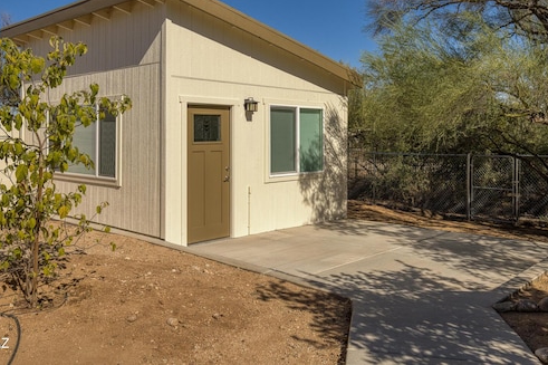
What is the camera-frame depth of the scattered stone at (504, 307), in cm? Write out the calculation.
Edge pixels: (492, 308), (516, 304)
Real span parallel to the image plane ≈ 21.6 cm
Span in pixels = √((516 − 492)² + (308 − 304)²) = 24 px
Focal length ≈ 480 px
Depth = focal length × real span / span in pixels = 480 × 21.6 / 24 = 432.0 cm
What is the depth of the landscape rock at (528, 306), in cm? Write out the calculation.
Edge pixels: (515, 306), (537, 306)
Real span parallel to the image plane ≈ 20.4 cm
Span in pixels = 537 − 515 = 22 px
Depth = focal length × real span / span in pixels = 480 × 20.4 / 22 = 445.1 cm
